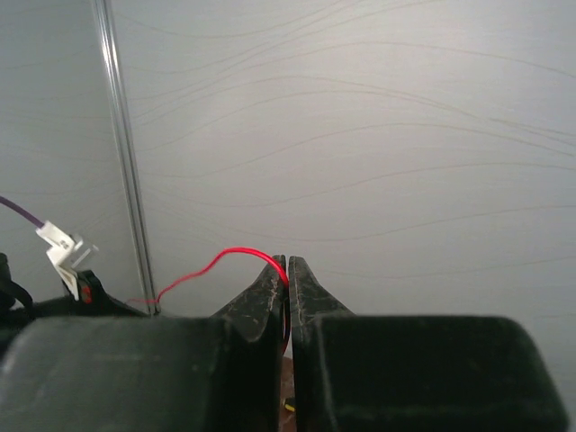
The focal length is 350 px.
the spot at (26, 228) camera distance ... 792 mm
deeper of the spot at (487, 250) and the spot at (191, 281) ... the spot at (191, 281)
estimated depth of the spot at (201, 286) ... 1035 mm
